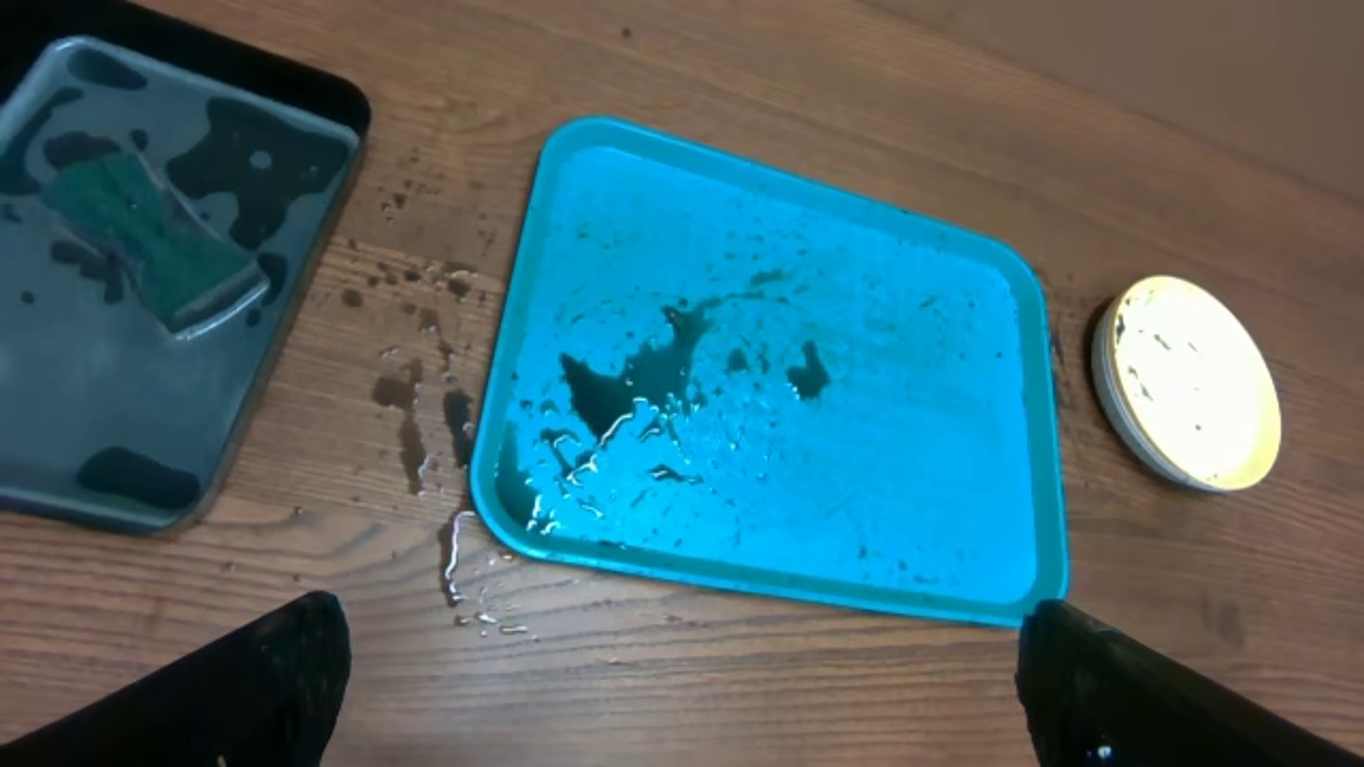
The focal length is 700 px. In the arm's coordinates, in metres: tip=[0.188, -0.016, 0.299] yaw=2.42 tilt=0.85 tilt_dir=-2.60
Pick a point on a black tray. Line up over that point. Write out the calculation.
Black tray: pixel (65, 457)
Where the gripper would land: (489, 630)
Gap right in the picture ≈ -0.207 m
Gap up in the picture ≈ 0.075 m
Picture right, in the arm's axes = (cos(yaw), sin(yaw)) = (cos(2.42), sin(2.42)) = (-0.751, 0.661)
Picture up, in the arm's axes = (-sin(yaw), cos(yaw)) = (-0.661, -0.751)
Move = gap right * picture right + gap up * picture up = -0.207 * (-0.751, 0.661) + 0.075 * (-0.661, -0.751) = (0.106, -0.193) m
New position = tip + move = (0.188, -0.016) + (0.106, -0.193) = (0.294, -0.209) m
Length of the move = sqrt(0.106^2 + (-0.193)^2) = 0.220 m
Lined up before the move (within 0.02 m)? 0.220 >= 0.02, so no
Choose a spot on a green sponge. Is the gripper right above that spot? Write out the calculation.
Green sponge: pixel (156, 222)
Where the gripper would land: (489, 630)
Gap right in the picture ≈ -0.198 m
Gap up in the picture ≈ 0.204 m
Picture right, in the arm's axes = (cos(yaw), sin(yaw)) = (cos(2.42), sin(2.42)) = (-0.751, 0.661)
Picture up, in the arm's axes = (-sin(yaw), cos(yaw)) = (-0.661, -0.751)
Move = gap right * picture right + gap up * picture up = -0.198 * (-0.751, 0.661) + 0.204 * (-0.661, -0.751) = (0.014, -0.284) m
New position = tip + move = (0.188, -0.016) + (0.014, -0.284) = (0.202, -0.300) m
Length of the move = sqrt(0.014^2 + (-0.284)^2) = 0.284 m
Lined up (within 0.02 m)? 0.284 >= 0.02, so no
